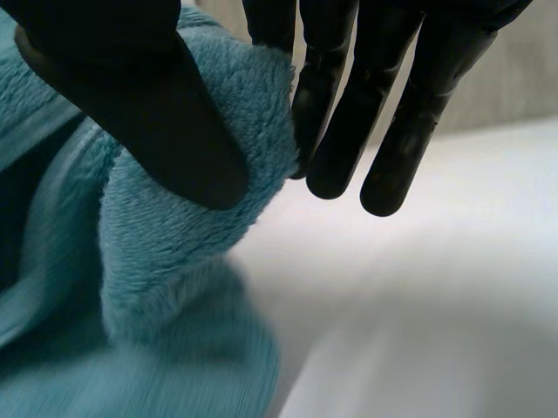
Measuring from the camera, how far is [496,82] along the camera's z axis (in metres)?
0.526

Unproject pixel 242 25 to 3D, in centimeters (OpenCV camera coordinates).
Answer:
(-7.4, -40.1, 75.8)

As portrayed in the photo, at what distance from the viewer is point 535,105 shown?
20.03 inches

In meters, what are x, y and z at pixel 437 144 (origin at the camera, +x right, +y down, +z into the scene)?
(0.266, -0.103, 0.564)

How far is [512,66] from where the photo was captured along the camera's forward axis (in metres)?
0.508

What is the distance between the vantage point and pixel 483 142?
1.656 ft

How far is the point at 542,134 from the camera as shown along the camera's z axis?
1.502ft

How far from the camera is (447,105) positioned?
57.8 centimetres

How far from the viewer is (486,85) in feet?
1.756

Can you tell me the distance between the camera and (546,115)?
0.505m

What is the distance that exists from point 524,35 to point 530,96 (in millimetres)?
87

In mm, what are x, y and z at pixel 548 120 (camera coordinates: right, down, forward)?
(399, -125, 498)

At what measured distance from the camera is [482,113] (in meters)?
0.552
